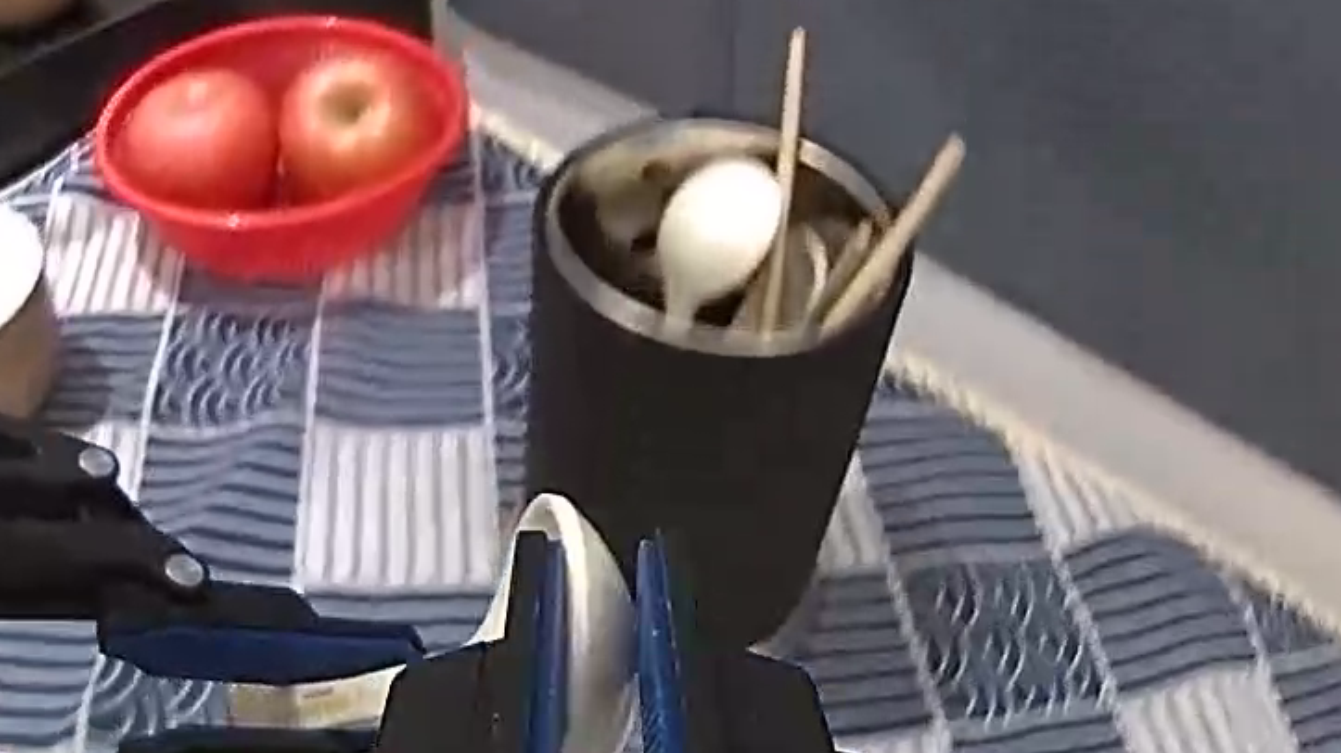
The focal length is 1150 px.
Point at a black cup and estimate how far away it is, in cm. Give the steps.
Location: (707, 438)
Edges: (532, 318), (859, 428)
Span in the image = sqrt((859 - 532)^2 + (428 - 318)^2) = 345 px
Actual span: about 9.8 cm
Depth = focal length * actual span / span in the image = 1150 * 9.8 / 345 = 32.7 cm
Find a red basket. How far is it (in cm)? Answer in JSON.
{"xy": [275, 245], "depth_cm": 49.2}
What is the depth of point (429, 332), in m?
0.51
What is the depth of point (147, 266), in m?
0.53
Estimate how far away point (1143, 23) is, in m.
0.41
